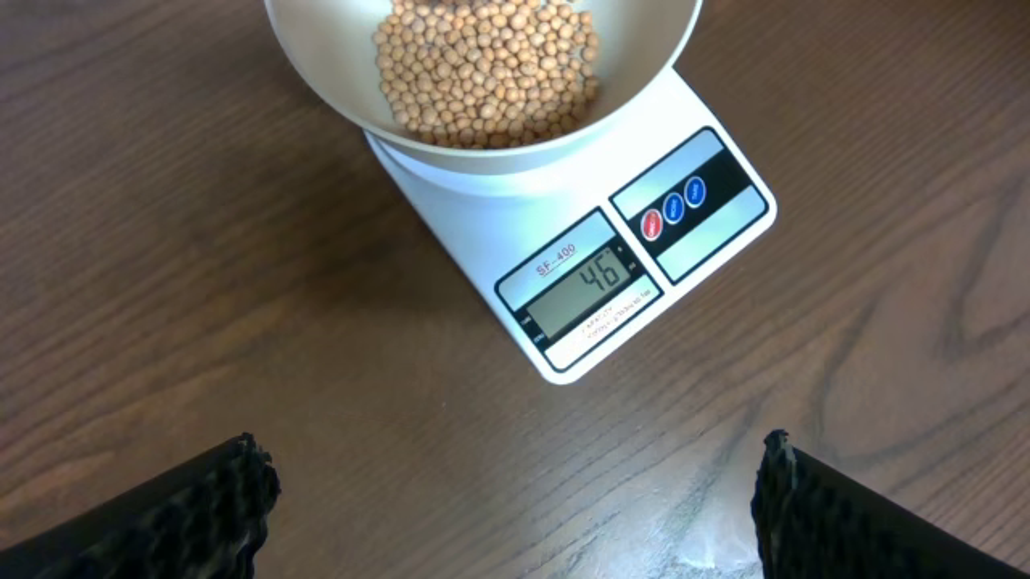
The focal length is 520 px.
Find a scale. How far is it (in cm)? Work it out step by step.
Position in the image: (599, 232)
Endpoints: (460, 266), (691, 91)
Size in the image = sqrt((691 - 460)^2 + (266 - 91)^2) = 290 px
Physical size: about 15.1 cm
Depth = focal length * physical size / size in the image = 520 * 15.1 / 290 = 27.1 cm
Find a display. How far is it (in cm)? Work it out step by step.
Position in the image: (599, 275)
Endpoints: (537, 322), (620, 261)
Size in the image = sqrt((620 - 537)^2 + (322 - 261)^2) = 103 px
Physical size: about 5.1 cm
Depth = focal length * physical size / size in the image = 520 * 5.1 / 103 = 25.7 cm
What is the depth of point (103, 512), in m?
0.066
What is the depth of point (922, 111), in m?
0.295
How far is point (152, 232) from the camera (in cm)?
27.5
